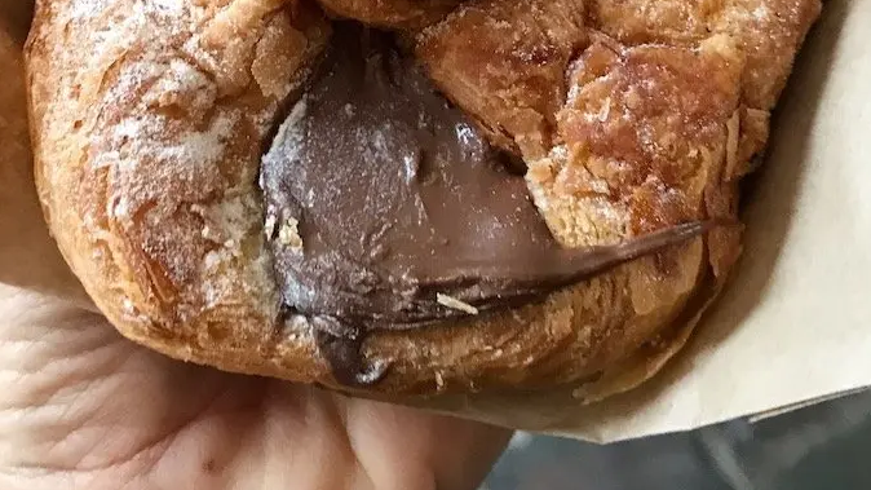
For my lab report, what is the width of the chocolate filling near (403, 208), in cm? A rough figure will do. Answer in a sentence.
The physical width of the chocolate filling near (403, 208) comes out to 4 cm.
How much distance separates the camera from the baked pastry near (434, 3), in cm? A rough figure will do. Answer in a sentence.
The depth of the baked pastry near (434, 3) is 23 cm.
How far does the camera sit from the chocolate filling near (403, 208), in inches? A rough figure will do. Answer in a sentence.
In this image, the depth of the chocolate filling near (403, 208) is roughly 9 in.
